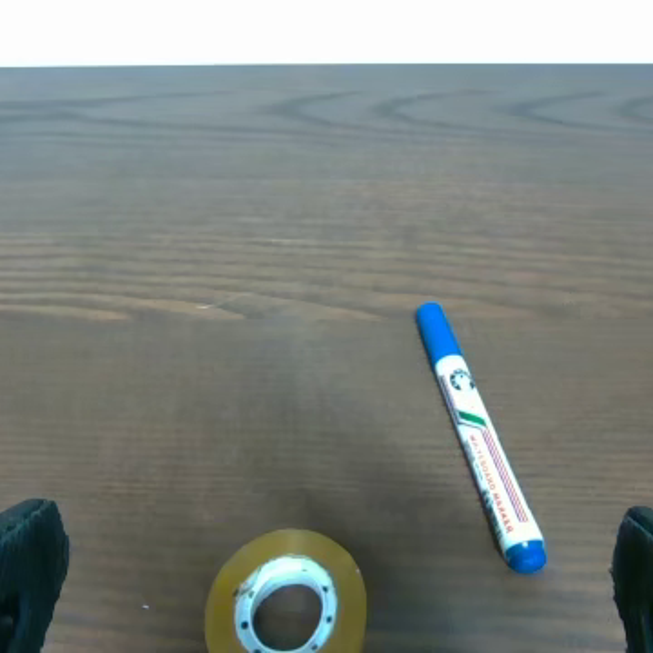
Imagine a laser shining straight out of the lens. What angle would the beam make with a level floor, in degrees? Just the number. 46
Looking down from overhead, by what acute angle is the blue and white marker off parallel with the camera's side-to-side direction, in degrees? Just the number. 80
